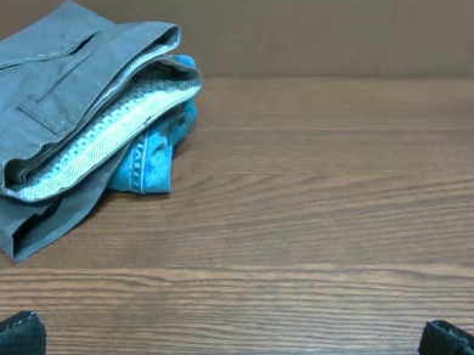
Operator: What is the depth gap between the gripper fingertips and the blue fabric at 142,174, along the approach direction only? Round it.
Robot: 26 centimeters
Operator: Give me the side offset to the blue fabric at 142,174, measured from the fingertips. Round it.
Robot: left: 8 centimeters
